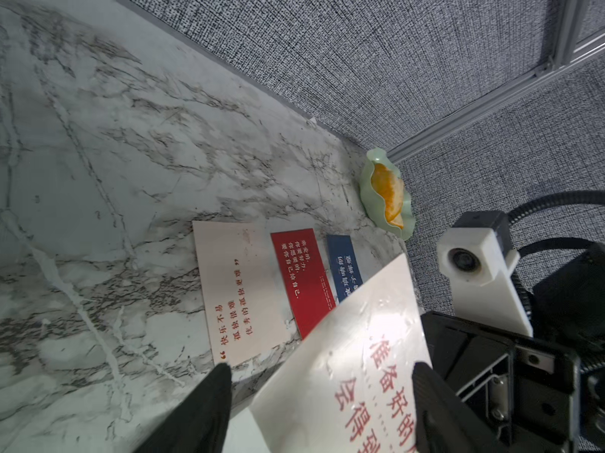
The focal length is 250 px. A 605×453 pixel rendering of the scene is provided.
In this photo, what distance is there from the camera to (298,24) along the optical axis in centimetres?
38.8

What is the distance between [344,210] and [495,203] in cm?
43.1

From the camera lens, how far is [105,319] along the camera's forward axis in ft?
0.625

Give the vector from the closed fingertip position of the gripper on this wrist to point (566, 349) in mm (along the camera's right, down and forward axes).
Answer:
(148, 15, 43)

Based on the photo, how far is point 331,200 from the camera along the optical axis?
0.485m

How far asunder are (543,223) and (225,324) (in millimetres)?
731

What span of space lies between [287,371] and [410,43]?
553mm

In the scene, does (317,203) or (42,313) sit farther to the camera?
(317,203)

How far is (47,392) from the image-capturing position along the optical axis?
0.526ft

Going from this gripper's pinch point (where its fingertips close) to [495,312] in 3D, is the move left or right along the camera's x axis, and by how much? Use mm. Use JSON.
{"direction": "right", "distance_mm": 120}

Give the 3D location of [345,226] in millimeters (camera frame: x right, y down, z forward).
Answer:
(86, 0, 493)

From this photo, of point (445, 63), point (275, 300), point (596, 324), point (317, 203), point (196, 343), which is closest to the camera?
point (596, 324)

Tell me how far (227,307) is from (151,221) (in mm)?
104

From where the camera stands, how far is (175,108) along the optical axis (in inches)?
11.52

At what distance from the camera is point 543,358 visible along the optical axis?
139mm

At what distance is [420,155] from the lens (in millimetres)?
760

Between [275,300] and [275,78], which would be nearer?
[275,300]

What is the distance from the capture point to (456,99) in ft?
2.050

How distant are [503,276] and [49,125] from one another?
0.331 meters

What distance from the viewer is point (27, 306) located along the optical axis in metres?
0.166

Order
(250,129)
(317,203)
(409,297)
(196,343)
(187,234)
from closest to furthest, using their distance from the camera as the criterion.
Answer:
(409,297), (196,343), (187,234), (250,129), (317,203)

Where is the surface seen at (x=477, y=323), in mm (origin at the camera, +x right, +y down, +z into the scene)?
(120, 62, 166)

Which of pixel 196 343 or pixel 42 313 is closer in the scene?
pixel 42 313

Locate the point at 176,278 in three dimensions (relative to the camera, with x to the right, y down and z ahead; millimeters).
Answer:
(-113, 45, 235)

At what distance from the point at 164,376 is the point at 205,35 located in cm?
40.1

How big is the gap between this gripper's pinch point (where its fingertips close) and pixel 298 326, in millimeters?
236

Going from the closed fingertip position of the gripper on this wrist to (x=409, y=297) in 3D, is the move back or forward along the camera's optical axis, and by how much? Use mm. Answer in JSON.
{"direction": "forward", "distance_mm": 21}
